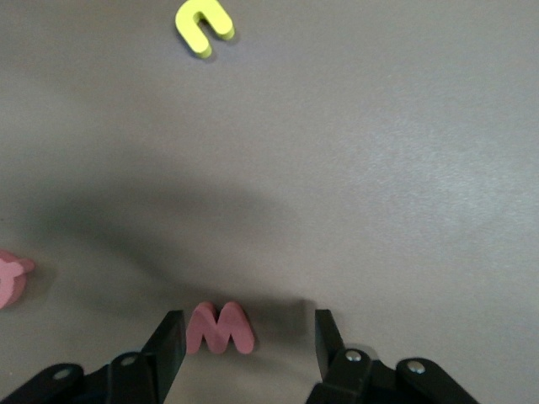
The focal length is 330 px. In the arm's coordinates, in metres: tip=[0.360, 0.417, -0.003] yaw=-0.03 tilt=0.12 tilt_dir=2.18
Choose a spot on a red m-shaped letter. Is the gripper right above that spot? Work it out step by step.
Red m-shaped letter: at (219, 328)
Spot straight below the gripper: (250, 319)
Gap right in the image ≈ -0.016 m
Gap up in the image ≈ -0.003 m
Image right, in the arm's axes = (cos(yaw), sin(yaw)) = (cos(-0.03), sin(-0.03)) = (1.000, -0.030)
Image up, in the arm's axes = (-sin(yaw), cos(yaw)) = (0.030, 1.000)
Move = gap right · image right + gap up · image up = -0.016 · (1.000, -0.030) + (-0.003) · (0.030, 1.000) = (-0.016, -0.003) m
Target = tip + move = (0.360, 0.417) + (-0.016, -0.003) = (0.344, 0.414) m
Distance to move = √((-0.016)² + (-0.003)²) = 0.016 m
Lined up (within 0.02 m)? 0.016 < 0.02, so yes
